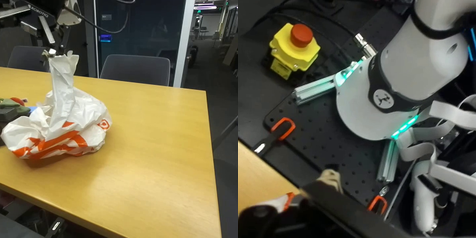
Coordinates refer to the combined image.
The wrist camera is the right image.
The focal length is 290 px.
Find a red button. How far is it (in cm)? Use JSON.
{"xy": [302, 35], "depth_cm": 50.0}
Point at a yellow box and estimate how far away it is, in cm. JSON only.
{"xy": [293, 53], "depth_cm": 50.6}
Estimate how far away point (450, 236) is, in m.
0.596
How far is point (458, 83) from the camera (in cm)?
69.0
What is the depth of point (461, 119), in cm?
45.6
